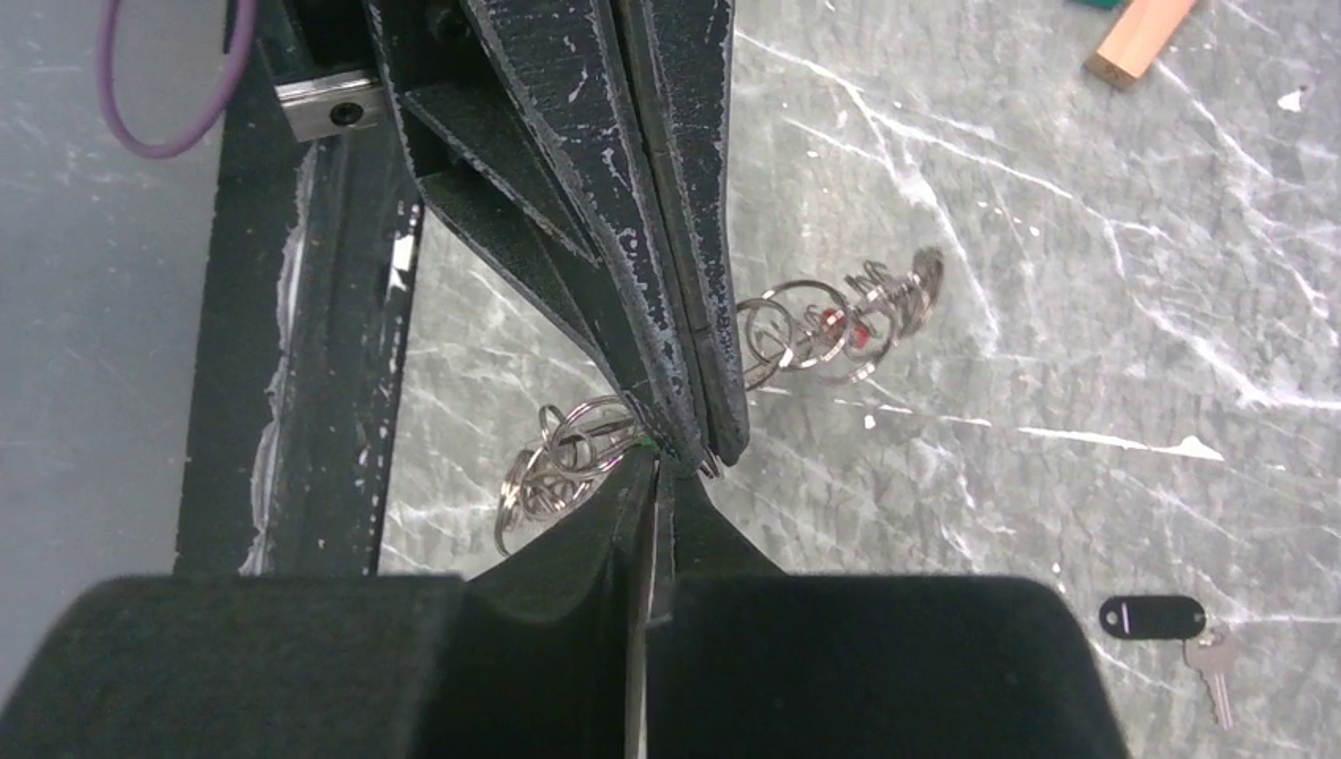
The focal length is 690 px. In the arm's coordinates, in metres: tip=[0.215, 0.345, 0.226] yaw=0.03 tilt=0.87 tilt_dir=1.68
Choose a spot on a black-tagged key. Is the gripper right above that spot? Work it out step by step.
Black-tagged key: at (1137, 617)
Spot straight below the gripper: (710, 409)
Error right in the picture ≈ 0.218 m
Error up in the picture ≈ -0.105 m
Picture right, in the arm's axes = (cos(yaw), sin(yaw)) = (cos(0.03), sin(0.03)) = (1.000, 0.030)
Picture up, in the arm's axes = (-sin(yaw), cos(yaw)) = (-0.030, 1.000)
Move = error right * picture right + error up * picture up = 0.218 * (1.000, 0.030) + (-0.105) * (-0.030, 1.000) = (0.221, -0.098) m
New position = tip + move = (0.215, 0.345) + (0.221, -0.098) = (0.436, 0.247) m
Length of the move = sqrt(0.221^2 + (-0.098)^2) = 0.242 m
Lined up (within 0.02 m)? 0.242 >= 0.02, so no
